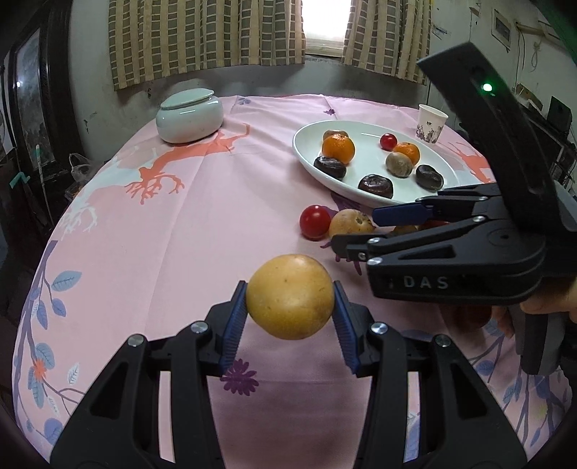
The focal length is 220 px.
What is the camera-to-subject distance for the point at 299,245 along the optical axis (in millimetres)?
205

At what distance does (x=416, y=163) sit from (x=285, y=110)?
1.031ft

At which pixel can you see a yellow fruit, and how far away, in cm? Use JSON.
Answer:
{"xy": [290, 297], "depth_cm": 9.6}

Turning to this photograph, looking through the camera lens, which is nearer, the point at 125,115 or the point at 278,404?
the point at 278,404

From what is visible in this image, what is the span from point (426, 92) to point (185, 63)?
1248 mm

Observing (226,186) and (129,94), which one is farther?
(129,94)

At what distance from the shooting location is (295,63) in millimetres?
781

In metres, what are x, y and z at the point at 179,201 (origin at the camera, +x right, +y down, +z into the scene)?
(-0.130, -0.032, 0.240)

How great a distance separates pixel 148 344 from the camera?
2.48 inches

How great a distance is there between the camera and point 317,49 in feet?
2.514

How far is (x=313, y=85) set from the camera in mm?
900

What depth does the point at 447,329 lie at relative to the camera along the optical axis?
142 millimetres

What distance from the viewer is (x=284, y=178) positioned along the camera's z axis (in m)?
0.275

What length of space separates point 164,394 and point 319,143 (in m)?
0.369

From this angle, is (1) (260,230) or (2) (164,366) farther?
(1) (260,230)

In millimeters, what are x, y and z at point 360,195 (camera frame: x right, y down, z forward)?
(71, -33, 211)

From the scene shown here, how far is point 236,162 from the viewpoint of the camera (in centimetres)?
30.2

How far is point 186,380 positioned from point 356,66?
1.091 m
